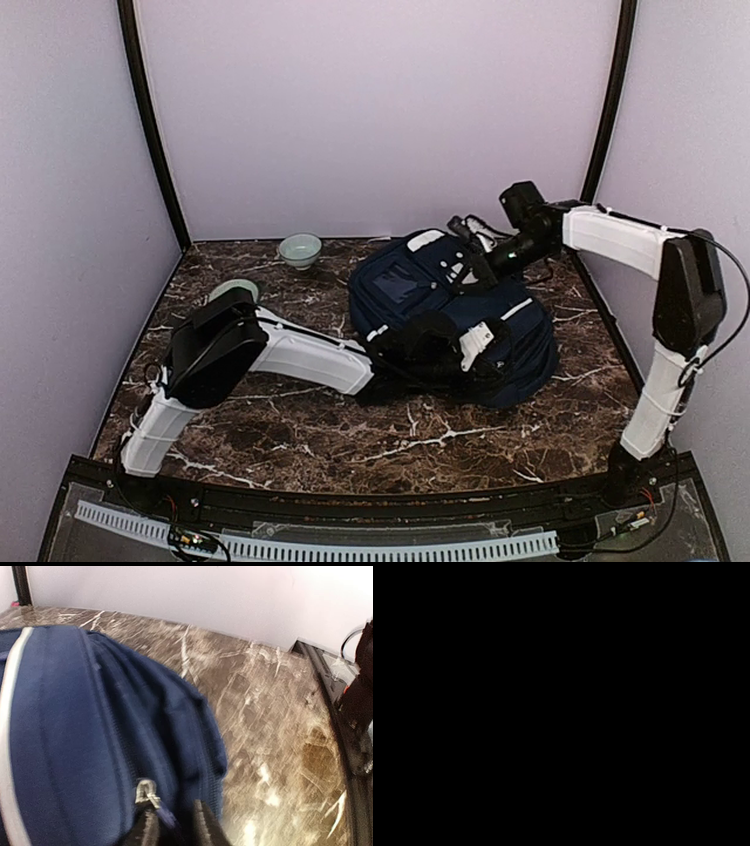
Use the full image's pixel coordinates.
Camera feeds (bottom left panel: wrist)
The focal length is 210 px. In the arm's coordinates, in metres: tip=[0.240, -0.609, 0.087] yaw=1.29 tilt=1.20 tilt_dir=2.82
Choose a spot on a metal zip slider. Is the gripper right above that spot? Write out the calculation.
Metal zip slider: at (144, 792)
Where the gripper would land: (174, 815)
Error right in the image ~ -0.016 m
Error up in the image ~ 0.009 m
Image right, in the arm's axes = (cos(yaw), sin(yaw)) = (cos(1.29), sin(1.29)) = (0.277, 0.961)
Image up, in the arm's axes = (-sin(yaw), cos(yaw)) = (-0.961, 0.277)
Move = error right * image right + error up * image up = -0.016 * (0.277, 0.961) + 0.009 * (-0.961, 0.277) = (-0.013, -0.013) m
Target = tip + move = (0.240, -0.609) + (-0.013, -0.013) = (0.227, -0.622) m
Distance to move = sqrt((-0.013)**2 + (-0.013)**2) = 0.018 m
Lined up (within 0.02 m)? 0.018 < 0.02, so yes
